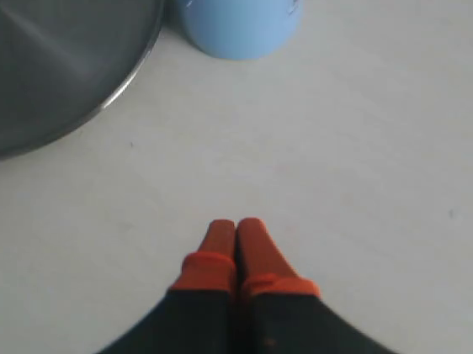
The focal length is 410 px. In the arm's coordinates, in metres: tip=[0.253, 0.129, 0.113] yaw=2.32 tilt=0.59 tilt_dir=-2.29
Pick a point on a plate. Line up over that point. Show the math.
Plate: at (39, 51)
Where the gripper would land: (242, 243)
Offset right in the picture ≈ -0.135 m
Offset up in the picture ≈ 0.120 m
Picture right, in the arm's axes = (cos(yaw), sin(yaw)) = (cos(2.32), sin(2.32)) = (-0.681, 0.732)
Picture up, in the arm's axes = (-sin(yaw), cos(yaw)) = (-0.732, -0.681)
Move = offset right * picture right + offset up * picture up = -0.135 * (-0.681, 0.732) + 0.120 * (-0.732, -0.681) = (0.004, -0.181) m
Target = tip + move = (0.253, 0.129) + (0.004, -0.181) = (0.257, -0.052) m
Length of the move = sqrt(0.004^2 + (-0.181)^2) = 0.181 m
Lined up before the move (within 0.02 m)? 0.181 >= 0.02, so no
